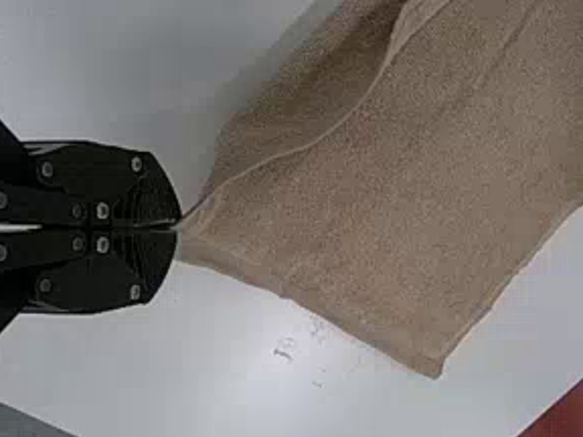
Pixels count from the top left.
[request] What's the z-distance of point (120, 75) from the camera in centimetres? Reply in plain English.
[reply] Point (120, 75) is at a depth of 23.9 centimeters.
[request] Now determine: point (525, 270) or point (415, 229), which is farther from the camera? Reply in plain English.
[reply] Checking point (525, 270) against point (415, 229), the farther from the camera turns out to be point (525, 270).
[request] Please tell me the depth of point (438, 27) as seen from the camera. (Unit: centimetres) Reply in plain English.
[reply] The distance from the camera to point (438, 27) is 26.4 centimeters.
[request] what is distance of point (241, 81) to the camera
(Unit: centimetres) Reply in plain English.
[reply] Point (241, 81) is at a depth of 25.5 centimeters.
